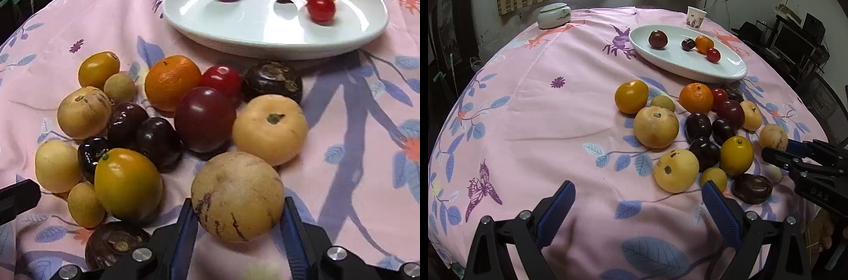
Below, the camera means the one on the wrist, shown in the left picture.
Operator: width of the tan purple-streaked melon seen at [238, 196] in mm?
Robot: 38 mm
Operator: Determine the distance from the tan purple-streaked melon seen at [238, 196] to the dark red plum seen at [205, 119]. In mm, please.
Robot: 66 mm
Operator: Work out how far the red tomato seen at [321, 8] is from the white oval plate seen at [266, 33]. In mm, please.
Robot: 67 mm
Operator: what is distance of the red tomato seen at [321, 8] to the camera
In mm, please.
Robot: 238 mm
